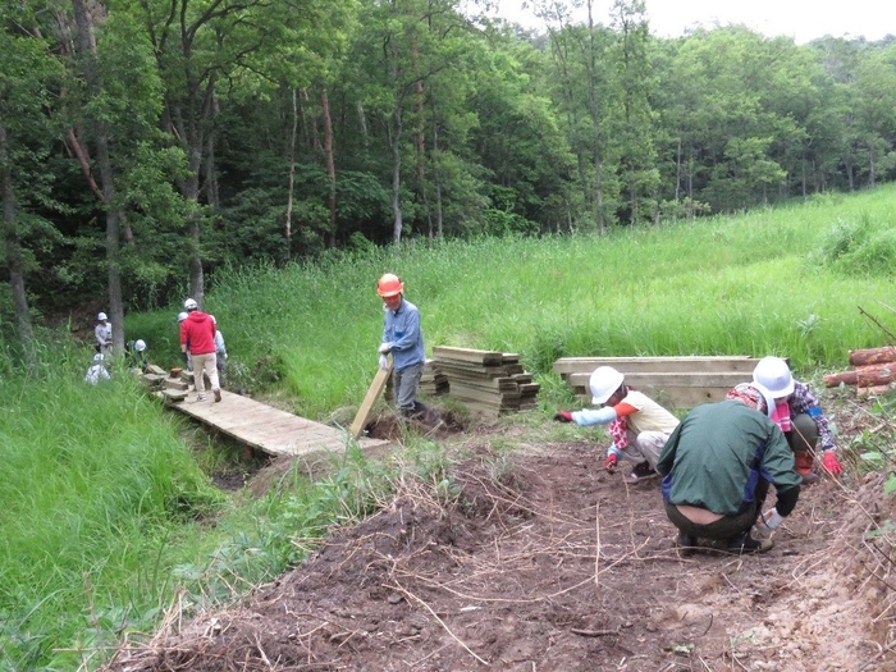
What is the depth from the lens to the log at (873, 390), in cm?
603.7
